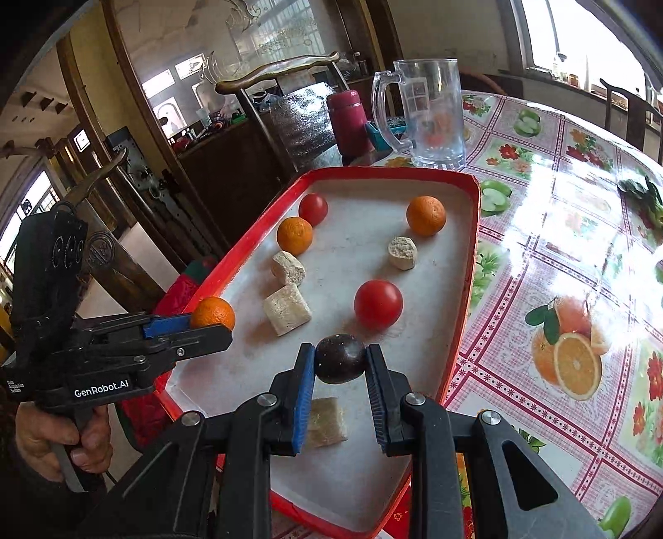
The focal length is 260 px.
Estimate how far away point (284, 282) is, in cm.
20.5
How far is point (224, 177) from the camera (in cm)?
99.1
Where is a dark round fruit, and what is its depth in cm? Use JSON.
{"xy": [340, 359], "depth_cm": 11.5}
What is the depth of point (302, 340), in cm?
18.0
